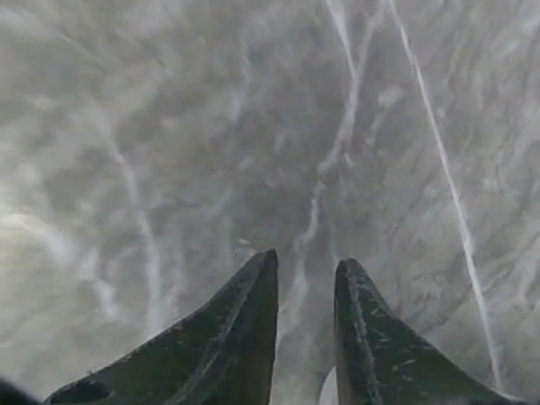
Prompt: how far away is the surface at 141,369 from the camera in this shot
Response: 8.7 cm

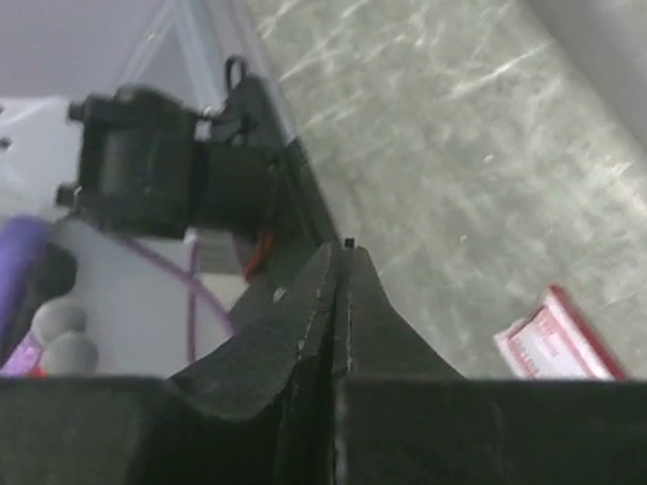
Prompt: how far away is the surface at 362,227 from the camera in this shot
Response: 41.9 cm

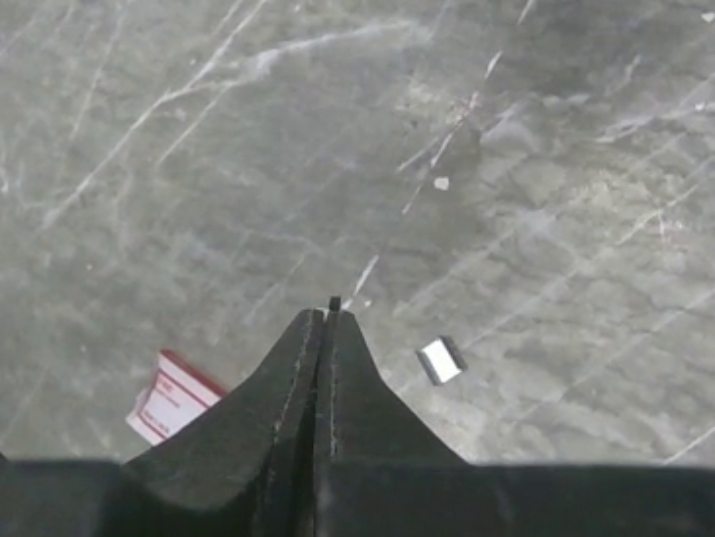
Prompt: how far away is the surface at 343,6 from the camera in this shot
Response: 36.9 cm

